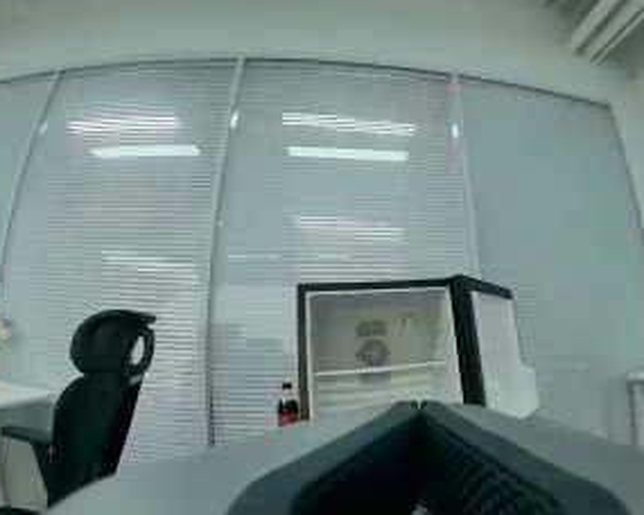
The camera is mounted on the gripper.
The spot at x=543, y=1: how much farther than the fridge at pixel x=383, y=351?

2.0 feet

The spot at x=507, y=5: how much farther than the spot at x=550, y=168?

0.8 feet

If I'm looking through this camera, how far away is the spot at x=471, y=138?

5.1 feet

